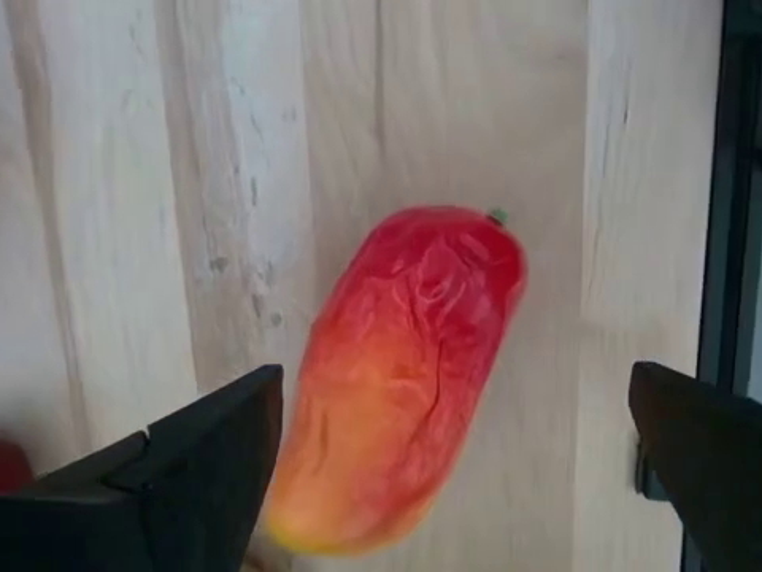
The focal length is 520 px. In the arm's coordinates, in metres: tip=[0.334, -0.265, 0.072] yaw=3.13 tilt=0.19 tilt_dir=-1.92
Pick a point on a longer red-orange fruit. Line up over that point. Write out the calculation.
Longer red-orange fruit: pixel (408, 328)
Where the gripper would land: (438, 344)
Offset right in the picture ≈ -0.008 m
Offset up in the picture ≈ 0.004 m
Picture right, in the arm's axes = (cos(yaw), sin(yaw)) = (cos(3.13), sin(3.13)) = (-1.000, 0.012)
Picture up, in the arm's axes = (-sin(yaw), cos(yaw)) = (-0.012, -1.000)
Move = offset right × picture right + offset up × picture up = -0.008 × (-1.000, 0.012) + 0.004 × (-0.012, -1.000) = (0.008, -0.004) m
Target = tip + move = (0.334, -0.265) + (0.008, -0.004) = (0.342, -0.269) m
Distance to move = √(0.008² + (-0.004)²) = 0.009 m
Lined up before moving (within 0.02 m)? 0.009 < 0.02, so yes
